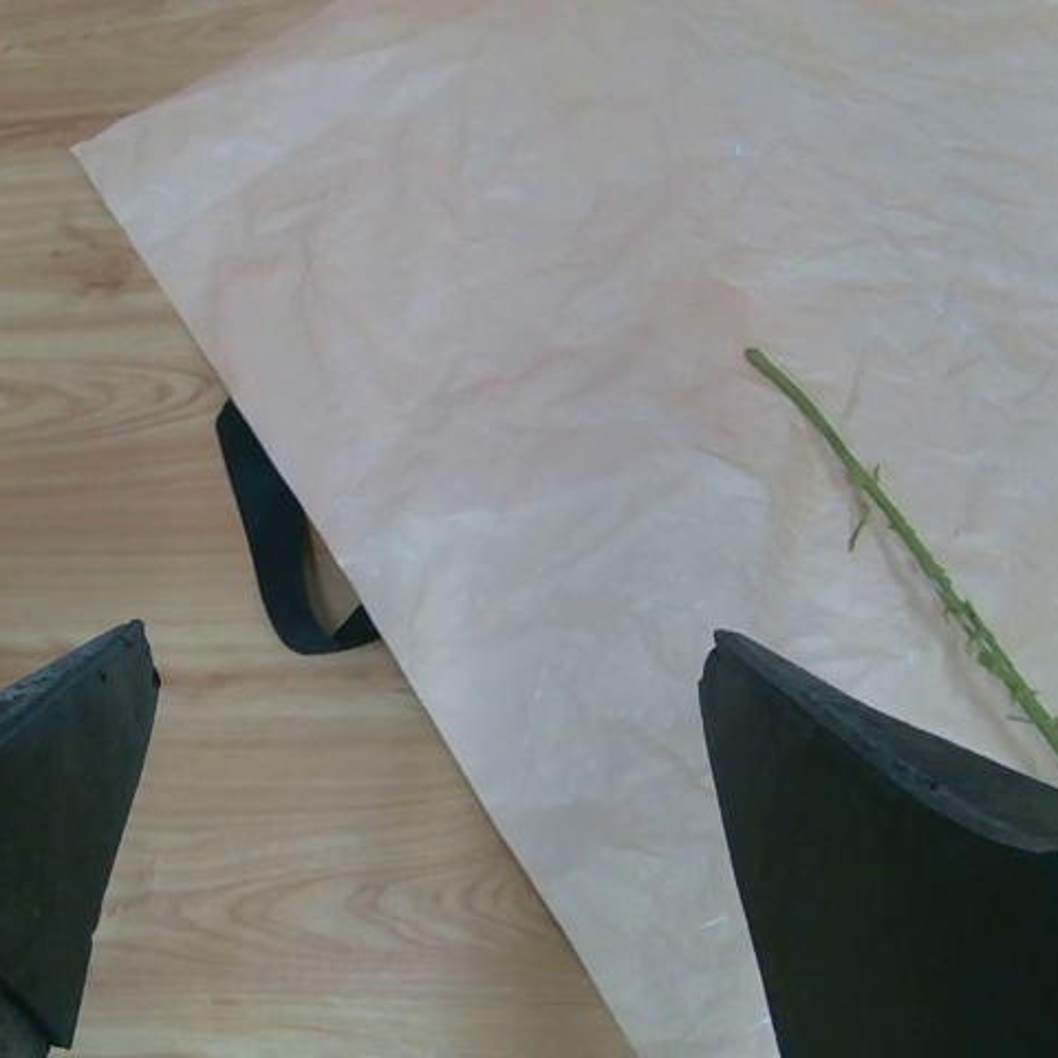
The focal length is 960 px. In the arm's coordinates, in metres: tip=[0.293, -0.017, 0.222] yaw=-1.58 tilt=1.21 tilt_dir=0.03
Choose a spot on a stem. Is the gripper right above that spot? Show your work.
Stem: at (959, 611)
Going straight down, the gripper lands at: (474, 766)
Offset right in the picture ~ 0.177 m
Offset up in the picture ~ 0.056 m
Picture right, in the arm's axes = (cos(yaw), sin(yaw)) = (cos(-1.58), sin(-1.58)) = (-0.009, -1.000)
Picture up, in the arm's axes = (-sin(yaw), cos(yaw)) = (1.000, -0.009)
Move = offset right * picture right + offset up * picture up = 0.177 * (-0.009, -1.000) + 0.056 * (1.000, -0.009) = (0.054, -0.178) m
Target = tip + move = (0.293, -0.017) + (0.054, -0.178) = (0.347, -0.195) m
Distance to move = sqrt(0.054**2 + (-0.178)**2) = 0.186 m
Lined up (within 0.02 m)? 0.186 >= 0.02, so no
